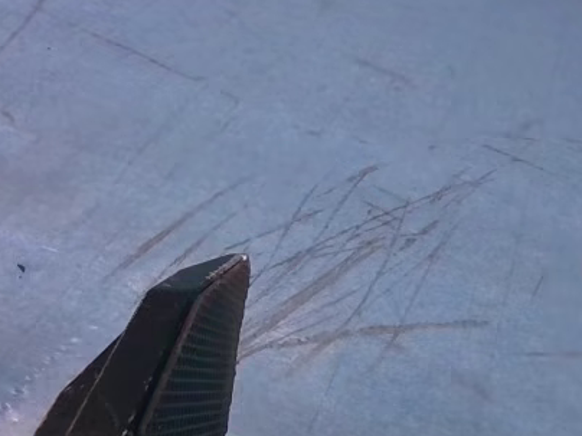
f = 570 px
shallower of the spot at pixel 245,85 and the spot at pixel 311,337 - the spot at pixel 311,337
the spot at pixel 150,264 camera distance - 6.3 inches
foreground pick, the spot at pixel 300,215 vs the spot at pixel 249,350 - the spot at pixel 249,350
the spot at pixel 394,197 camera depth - 7.0 inches
